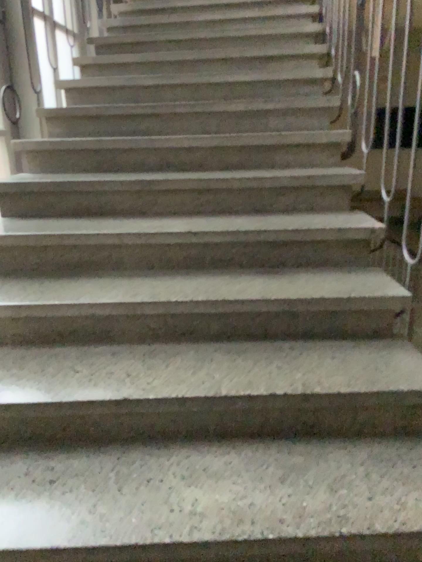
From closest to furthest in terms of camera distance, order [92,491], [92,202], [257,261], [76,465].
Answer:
1. [92,491]
2. [76,465]
3. [257,261]
4. [92,202]

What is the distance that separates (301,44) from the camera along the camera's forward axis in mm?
2986

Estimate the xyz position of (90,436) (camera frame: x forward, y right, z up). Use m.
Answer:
(1.28, -0.33, -0.45)

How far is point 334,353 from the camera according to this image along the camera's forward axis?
1.42 metres

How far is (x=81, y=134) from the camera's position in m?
2.45

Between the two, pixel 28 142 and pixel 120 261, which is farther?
pixel 28 142

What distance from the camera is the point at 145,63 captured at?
9.65 feet

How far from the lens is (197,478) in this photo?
44.8 inches

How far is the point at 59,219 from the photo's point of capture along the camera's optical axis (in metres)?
1.95

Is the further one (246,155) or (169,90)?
(169,90)

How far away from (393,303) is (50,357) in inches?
43.3

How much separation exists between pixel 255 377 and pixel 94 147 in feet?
5.02

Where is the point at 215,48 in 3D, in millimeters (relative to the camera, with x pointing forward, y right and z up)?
(3055, 35, 1509)

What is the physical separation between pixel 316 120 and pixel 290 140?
0.29 m

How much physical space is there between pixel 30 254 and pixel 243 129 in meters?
1.24

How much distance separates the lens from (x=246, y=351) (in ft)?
4.73

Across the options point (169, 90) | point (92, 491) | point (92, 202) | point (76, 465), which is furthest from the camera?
point (169, 90)

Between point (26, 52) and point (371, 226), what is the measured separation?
1944mm

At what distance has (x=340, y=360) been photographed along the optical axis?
138 centimetres

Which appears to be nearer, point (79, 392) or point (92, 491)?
point (92, 491)

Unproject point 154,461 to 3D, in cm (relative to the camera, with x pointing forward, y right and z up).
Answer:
(121, -15, -49)

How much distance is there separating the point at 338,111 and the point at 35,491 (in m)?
2.10

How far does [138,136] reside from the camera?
7.85ft
